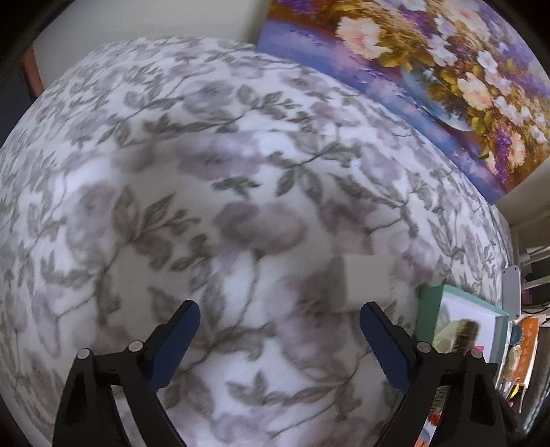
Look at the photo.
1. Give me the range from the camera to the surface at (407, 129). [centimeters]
about 26.2 cm
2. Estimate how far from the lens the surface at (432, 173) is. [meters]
about 0.243 m
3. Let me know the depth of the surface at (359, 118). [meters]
about 0.232 m
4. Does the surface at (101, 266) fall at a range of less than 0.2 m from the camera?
yes
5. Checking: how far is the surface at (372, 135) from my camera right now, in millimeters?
about 227 mm
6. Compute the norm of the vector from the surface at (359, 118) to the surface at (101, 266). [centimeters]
about 32.8 cm
